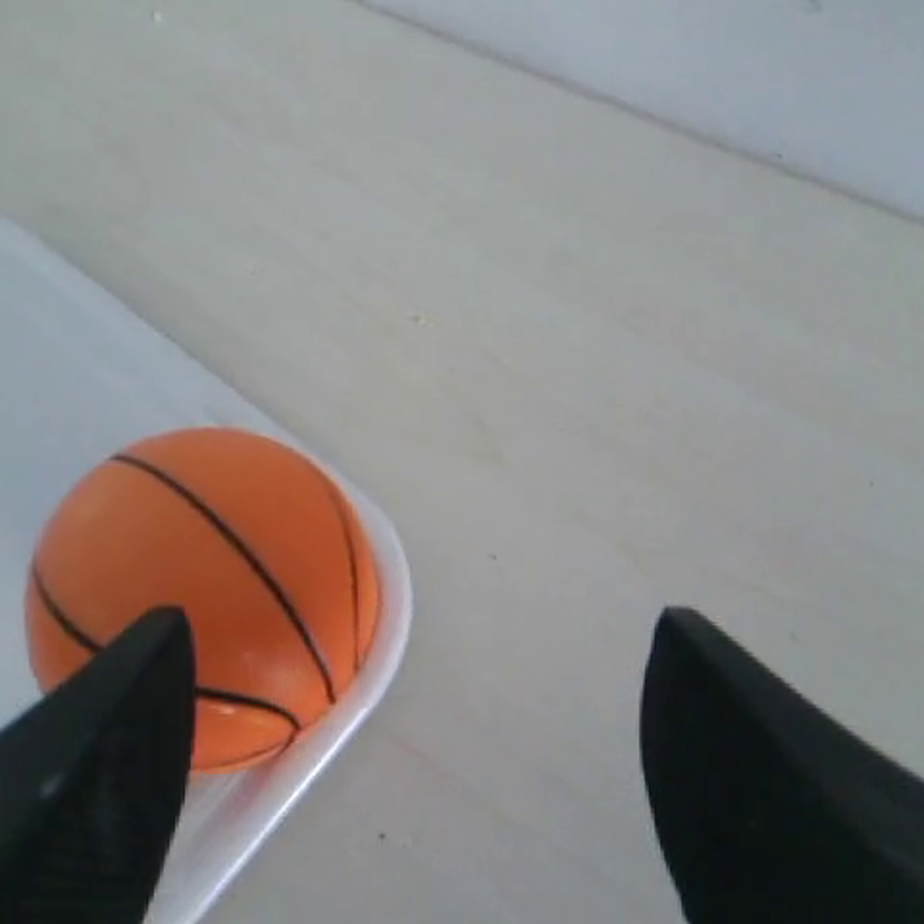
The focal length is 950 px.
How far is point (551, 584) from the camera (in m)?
0.20
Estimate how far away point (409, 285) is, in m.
0.25
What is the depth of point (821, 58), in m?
0.22
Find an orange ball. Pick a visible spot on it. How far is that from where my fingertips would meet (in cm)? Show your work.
Where the fingertips would meet: at (424, 675), depth ≈ 12.0 cm
Orange ball: at (210, 520), depth ≈ 14.8 cm
Forward = object depth − fingertip depth = 14.8 − 12.0 = 2.8 cm
Right of the fingertips ≈ -3.3 cm
Down from the fingertips ≈ -1.7 cm
Total distance = √(forward² + right² + down²) = √(2.8² + (-3.3)² + (-1.7)²) = 4.6 cm
